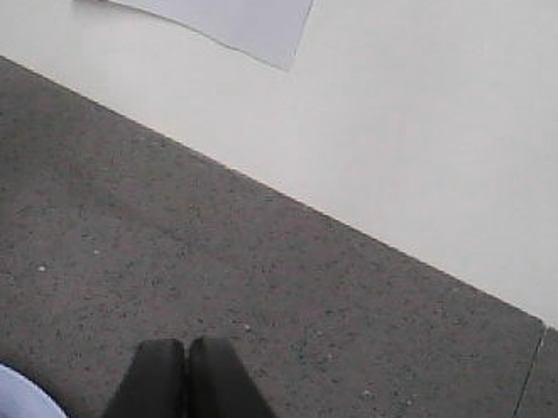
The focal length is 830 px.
<question>Out of the surface at (232, 388) and the surface at (452, 247), which one is the farther away? Use a full sentence.</question>
<answer>Measured from the camera, the farther of the surface at (232, 388) and the surface at (452, 247) is the surface at (452, 247).</answer>
<question>distance camera the surface at (293, 210)
Use a full sentence.</question>
<answer>Looking through the camera, the surface at (293, 210) is about 678 mm away.</answer>
<question>How far is the surface at (325, 232) from me, looking through this camera? Use a full sentence.</question>
<answer>Measured from the camera, the surface at (325, 232) is 667 mm away.</answer>
<question>Camera-to-surface at (41, 53) range? Use a full sentence.</question>
<answer>In this image, the depth of the surface at (41, 53) is roughly 718 mm.</answer>
<question>Calculate the distance from the surface at (325, 232) to the surface at (420, 258). Use a full sentence.</question>
<answer>Taking depth into account, the surface at (325, 232) and the surface at (420, 258) are 74 mm apart.</answer>
